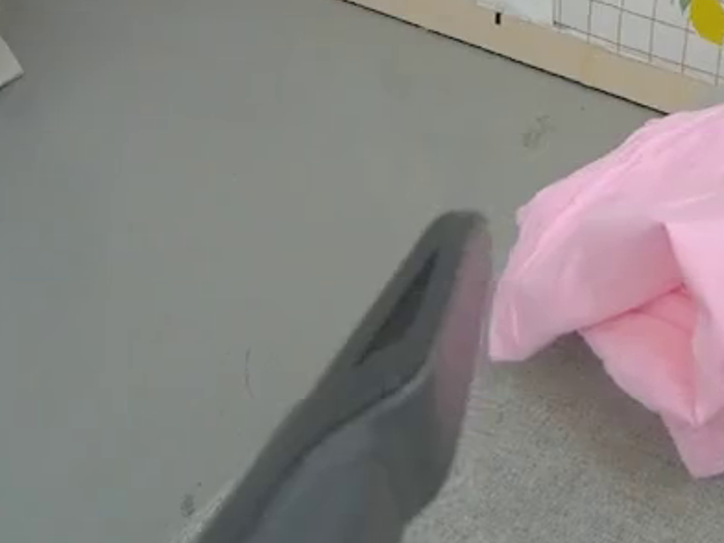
Q: Determine whether the point at [580, 386] is positioned at a distance of less than 0.13 metres from the camera.
A) No
B) Yes
A: A
Q: Is the point at [603, 394] less than 0.7 metres away from where the picture was taken?
A) Yes
B) No
A: A
Q: Give me the range from the camera to the point at [379, 372].
A) 0.089 metres
B) 0.021 metres
C) 0.043 metres
D) 0.010 metres
A: A
Q: Guess how far the point at [549, 298] is from the lens.
A) 0.251 metres
B) 0.174 metres
A: A
Q: What's the distance between the point at [379, 372] and the point at [74, 84]?
A) 2.637 metres
B) 5.511 metres
C) 1.261 metres
A: C
Q: What's the z-distance of the point at [625, 512] from the camera?
A) 0.450 metres
B) 0.259 metres
C) 0.782 metres
A: B
Q: Is the camera more than 2 metres away from the point at [74, 84]?
A) Yes
B) No
A: B
